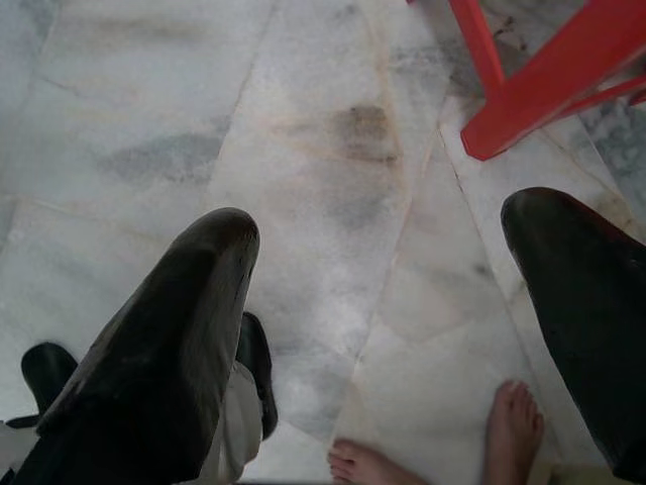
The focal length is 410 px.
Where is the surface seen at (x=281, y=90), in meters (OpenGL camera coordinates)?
(-0.072, 0.242, -0.669)

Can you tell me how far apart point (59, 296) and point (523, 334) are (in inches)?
30.38

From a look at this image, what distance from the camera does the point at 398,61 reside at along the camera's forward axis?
685 millimetres

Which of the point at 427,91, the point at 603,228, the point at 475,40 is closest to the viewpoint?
the point at 603,228

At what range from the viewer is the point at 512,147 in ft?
2.300

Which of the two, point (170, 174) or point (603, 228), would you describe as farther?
point (170, 174)

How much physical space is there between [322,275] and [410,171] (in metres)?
0.230

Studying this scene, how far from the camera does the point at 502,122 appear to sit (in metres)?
0.594

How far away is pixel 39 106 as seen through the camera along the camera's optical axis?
0.643 m

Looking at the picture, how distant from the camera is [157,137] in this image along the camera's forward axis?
652 millimetres

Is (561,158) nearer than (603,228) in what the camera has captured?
No

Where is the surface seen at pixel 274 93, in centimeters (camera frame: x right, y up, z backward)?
(-8.4, 23.6, -66.8)

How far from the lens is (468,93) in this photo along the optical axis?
0.696 meters

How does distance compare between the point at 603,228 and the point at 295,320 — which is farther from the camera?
the point at 295,320

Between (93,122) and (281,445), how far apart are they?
2.009 feet

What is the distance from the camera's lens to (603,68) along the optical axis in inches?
16.66

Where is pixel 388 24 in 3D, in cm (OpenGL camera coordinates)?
(10.7, 35.9, -68.2)

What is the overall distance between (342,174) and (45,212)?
484mm

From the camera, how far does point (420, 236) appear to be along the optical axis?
0.682m

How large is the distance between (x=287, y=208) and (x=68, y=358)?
1.383 ft

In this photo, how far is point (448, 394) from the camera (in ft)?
2.220

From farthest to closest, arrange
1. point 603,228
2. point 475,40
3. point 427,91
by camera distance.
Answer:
point 427,91 → point 475,40 → point 603,228

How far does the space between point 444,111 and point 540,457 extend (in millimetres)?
618
